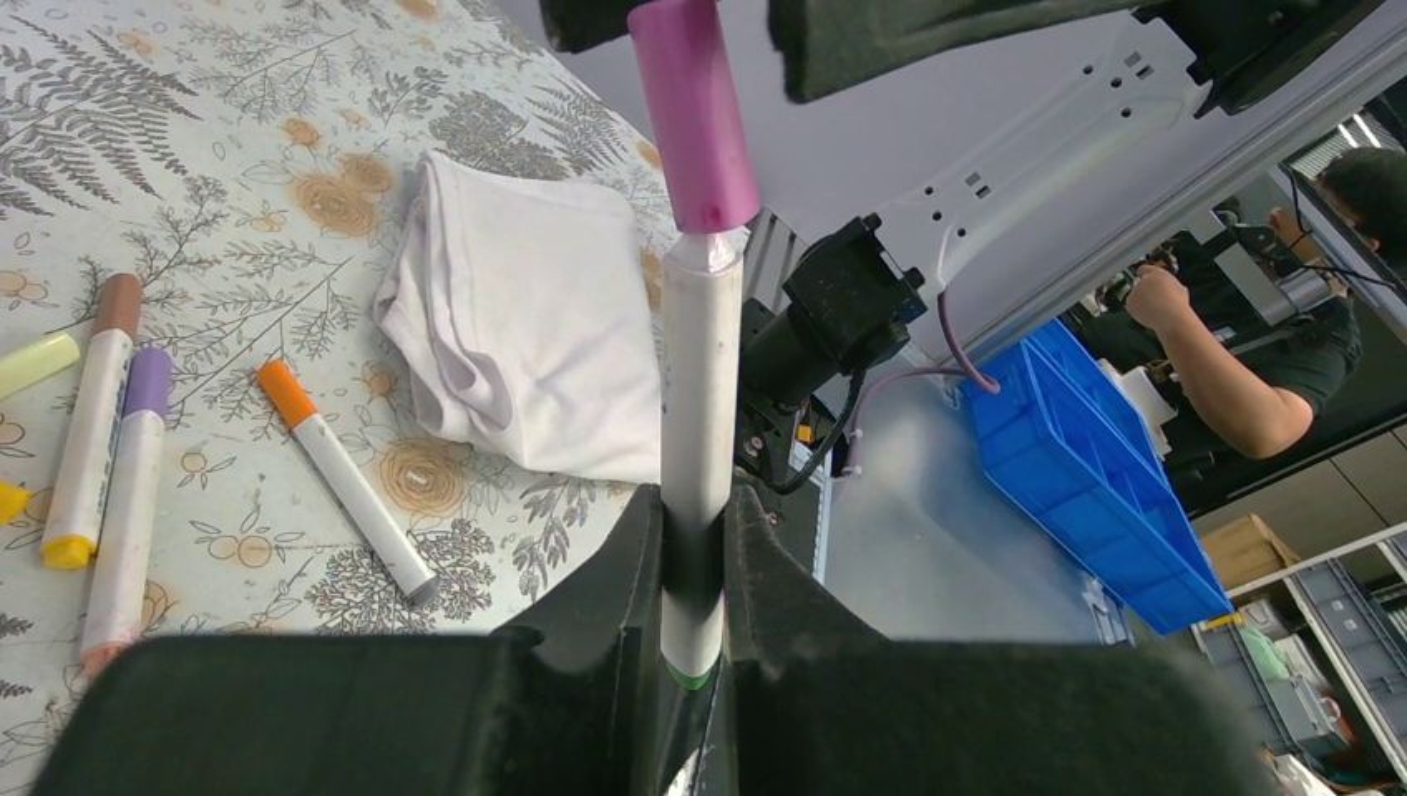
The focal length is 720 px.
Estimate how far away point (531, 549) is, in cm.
34.5
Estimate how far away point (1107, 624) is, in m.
0.76
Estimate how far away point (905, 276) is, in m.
0.45
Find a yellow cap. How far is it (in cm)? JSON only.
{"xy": [70, 548], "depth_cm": 22.1}
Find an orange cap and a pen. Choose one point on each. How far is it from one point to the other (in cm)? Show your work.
Orange cap: pixel (276, 377), depth: about 30.1 cm
Pen: pixel (407, 567), depth: about 28.9 cm
Offset in the image plane: about 9.9 cm
Depth offset = 30.1 - 28.9 = 1.2 cm
Straight-line distance = sqrt(offset in the image plane^2 + depth offset^2) = sqrt(9.9^2 + 1.2^2) = 10.0 cm
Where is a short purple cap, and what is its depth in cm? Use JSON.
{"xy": [148, 377], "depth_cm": 26.6}
